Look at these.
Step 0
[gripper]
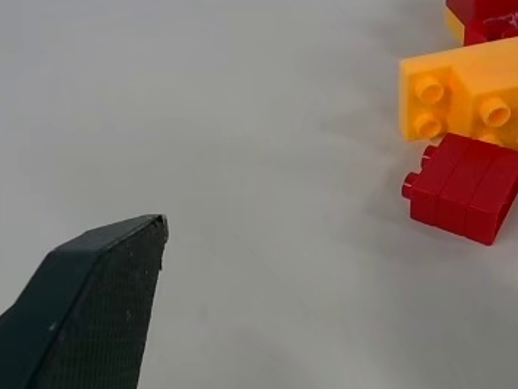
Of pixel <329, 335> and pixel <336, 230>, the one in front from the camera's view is pixel <329, 335>.
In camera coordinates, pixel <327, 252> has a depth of 168 mm.
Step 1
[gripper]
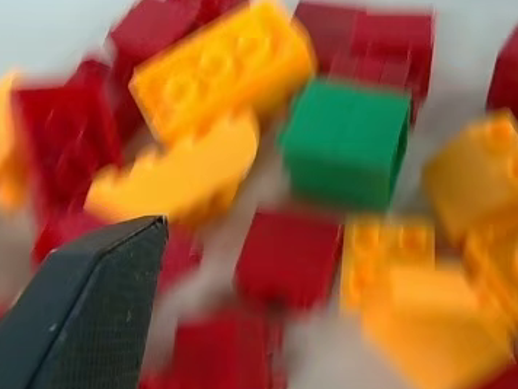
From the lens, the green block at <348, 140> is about 181 mm away.
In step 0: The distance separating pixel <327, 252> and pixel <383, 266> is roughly 17 mm.
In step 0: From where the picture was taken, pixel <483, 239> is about 160 mm away.
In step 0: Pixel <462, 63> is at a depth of 177 mm.
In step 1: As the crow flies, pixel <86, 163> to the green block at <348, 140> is 90 mm.
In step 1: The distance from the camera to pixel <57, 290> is 71 mm.
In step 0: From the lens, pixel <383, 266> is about 161 mm away.
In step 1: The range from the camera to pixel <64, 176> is 199 mm.
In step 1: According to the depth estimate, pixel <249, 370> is 161 mm from the camera.
